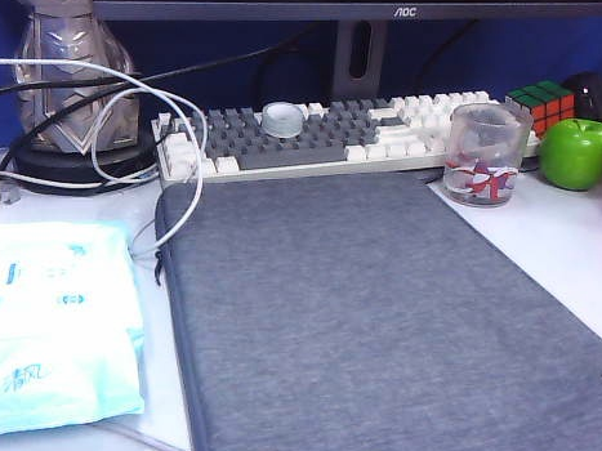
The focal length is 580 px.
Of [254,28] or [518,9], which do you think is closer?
[518,9]

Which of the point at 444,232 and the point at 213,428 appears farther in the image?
the point at 444,232

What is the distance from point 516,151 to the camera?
605 millimetres

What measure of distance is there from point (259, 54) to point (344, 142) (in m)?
0.167

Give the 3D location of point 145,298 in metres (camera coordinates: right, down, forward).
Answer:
(-0.120, 0.056, 0.445)

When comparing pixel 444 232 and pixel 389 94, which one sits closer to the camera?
pixel 444 232

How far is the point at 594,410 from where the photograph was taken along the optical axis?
328 mm

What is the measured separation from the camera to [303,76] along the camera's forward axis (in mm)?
763

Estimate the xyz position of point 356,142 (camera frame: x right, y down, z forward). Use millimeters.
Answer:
(62, -93, 659)

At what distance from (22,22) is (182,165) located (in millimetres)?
240

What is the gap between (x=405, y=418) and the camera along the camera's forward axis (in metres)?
0.317

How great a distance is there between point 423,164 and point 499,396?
14.31 inches

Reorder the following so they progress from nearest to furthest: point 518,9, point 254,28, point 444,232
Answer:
point 444,232, point 518,9, point 254,28

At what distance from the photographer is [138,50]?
686mm

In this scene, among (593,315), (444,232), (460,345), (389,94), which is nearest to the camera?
(460,345)

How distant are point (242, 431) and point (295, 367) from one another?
60 mm

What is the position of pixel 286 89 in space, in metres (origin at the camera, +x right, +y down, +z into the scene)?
(-0.018, -0.175, 0.764)

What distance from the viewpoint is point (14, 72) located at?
0.595 metres

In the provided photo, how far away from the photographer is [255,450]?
291mm

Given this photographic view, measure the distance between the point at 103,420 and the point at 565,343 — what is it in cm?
29.7

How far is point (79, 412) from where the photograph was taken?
0.306m

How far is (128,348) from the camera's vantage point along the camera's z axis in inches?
12.86

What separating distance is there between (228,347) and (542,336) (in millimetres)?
209
